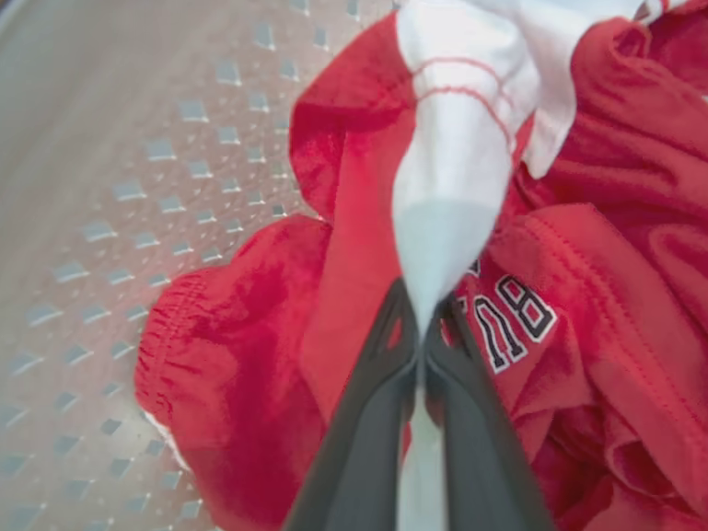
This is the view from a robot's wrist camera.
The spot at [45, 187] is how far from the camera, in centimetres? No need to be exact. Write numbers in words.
ten centimetres
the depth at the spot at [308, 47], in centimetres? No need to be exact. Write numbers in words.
twelve centimetres
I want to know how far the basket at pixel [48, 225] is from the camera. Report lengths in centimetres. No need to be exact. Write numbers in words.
ten centimetres
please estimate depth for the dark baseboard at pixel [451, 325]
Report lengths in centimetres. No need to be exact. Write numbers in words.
not in view
